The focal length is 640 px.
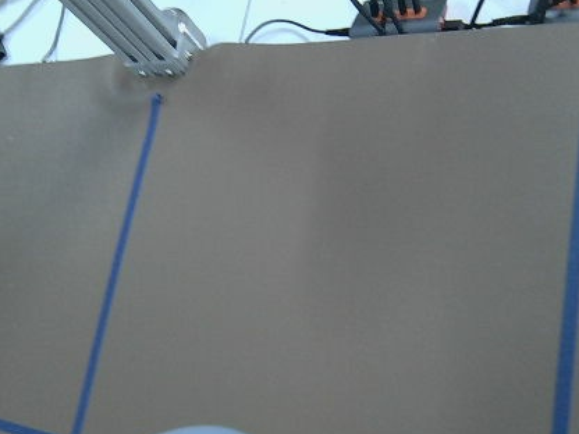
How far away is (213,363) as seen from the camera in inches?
20.20

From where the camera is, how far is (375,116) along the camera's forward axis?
53.2cm

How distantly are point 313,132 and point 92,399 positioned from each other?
299 mm

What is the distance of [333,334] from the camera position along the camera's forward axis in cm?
48.5

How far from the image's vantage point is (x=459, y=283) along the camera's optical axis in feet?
1.52

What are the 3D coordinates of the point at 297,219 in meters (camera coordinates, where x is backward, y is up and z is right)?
(-0.528, -0.002, 0.006)

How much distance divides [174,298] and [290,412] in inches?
5.66

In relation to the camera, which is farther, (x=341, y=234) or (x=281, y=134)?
(x=281, y=134)

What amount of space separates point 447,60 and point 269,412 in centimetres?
31.0

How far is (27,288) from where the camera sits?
24.00 inches

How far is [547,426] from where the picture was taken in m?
0.41

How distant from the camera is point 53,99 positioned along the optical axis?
67.7 centimetres

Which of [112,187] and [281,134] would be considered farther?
[112,187]

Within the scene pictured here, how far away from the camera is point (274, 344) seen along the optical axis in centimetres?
50.0

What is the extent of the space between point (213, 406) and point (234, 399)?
0.062 ft

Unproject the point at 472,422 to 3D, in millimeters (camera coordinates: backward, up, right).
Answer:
(-430, -139, 124)

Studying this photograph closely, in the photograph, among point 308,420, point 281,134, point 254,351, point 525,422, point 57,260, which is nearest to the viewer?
point 525,422

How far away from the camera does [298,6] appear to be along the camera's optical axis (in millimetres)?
731

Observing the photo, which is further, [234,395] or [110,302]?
[110,302]

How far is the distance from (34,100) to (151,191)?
0.20m

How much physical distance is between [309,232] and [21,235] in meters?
0.31

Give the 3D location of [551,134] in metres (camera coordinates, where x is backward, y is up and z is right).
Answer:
(-0.475, 0.059, 0.189)

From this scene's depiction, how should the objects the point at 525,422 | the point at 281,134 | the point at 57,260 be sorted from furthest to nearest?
the point at 57,260
the point at 281,134
the point at 525,422
